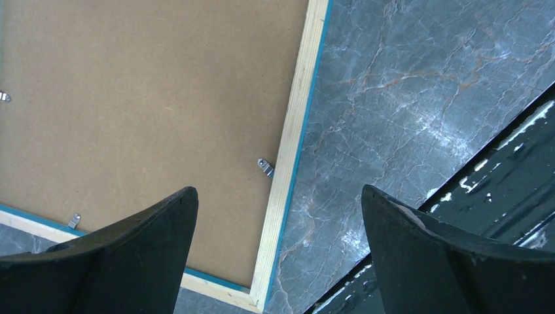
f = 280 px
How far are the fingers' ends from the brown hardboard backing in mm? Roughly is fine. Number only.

190

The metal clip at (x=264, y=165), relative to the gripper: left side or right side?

left

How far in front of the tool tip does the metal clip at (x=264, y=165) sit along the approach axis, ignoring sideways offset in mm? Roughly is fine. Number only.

70

